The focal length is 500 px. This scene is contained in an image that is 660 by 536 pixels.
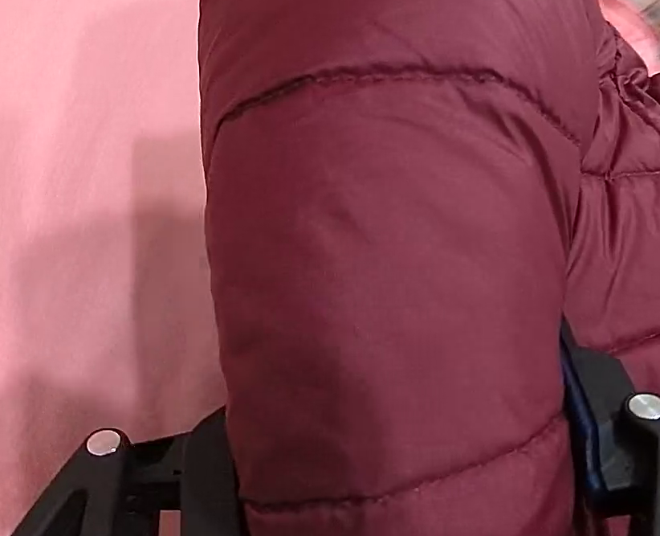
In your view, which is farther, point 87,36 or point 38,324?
point 87,36

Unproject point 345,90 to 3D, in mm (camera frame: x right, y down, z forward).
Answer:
(2, -23, 63)

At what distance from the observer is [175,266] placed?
24.8 centimetres

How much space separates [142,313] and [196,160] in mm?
101

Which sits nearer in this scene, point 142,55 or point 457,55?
point 457,55

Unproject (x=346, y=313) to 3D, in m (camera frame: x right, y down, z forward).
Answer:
(0.002, 0.005, 0.057)

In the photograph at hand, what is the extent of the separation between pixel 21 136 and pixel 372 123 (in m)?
0.27

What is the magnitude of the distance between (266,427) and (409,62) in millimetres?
53

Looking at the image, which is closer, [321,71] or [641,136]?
[321,71]

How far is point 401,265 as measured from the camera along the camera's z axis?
0.191 feet

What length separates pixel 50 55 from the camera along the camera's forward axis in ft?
0.92

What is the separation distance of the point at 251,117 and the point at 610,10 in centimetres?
92.0

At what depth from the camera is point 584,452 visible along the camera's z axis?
2.57 inches

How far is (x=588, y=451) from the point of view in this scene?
64 millimetres

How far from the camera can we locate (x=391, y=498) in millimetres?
53

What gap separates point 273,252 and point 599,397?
0.06 metres

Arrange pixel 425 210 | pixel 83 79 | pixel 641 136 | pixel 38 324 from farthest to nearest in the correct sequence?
pixel 83 79 → pixel 38 324 → pixel 641 136 → pixel 425 210

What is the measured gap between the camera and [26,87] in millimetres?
260

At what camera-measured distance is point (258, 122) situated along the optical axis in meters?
0.07

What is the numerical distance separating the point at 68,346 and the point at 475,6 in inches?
8.59

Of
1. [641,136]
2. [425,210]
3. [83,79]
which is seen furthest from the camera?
[83,79]

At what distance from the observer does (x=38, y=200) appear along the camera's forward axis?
231mm

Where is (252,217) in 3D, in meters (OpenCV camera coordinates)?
(-0.010, -0.006, 0.064)
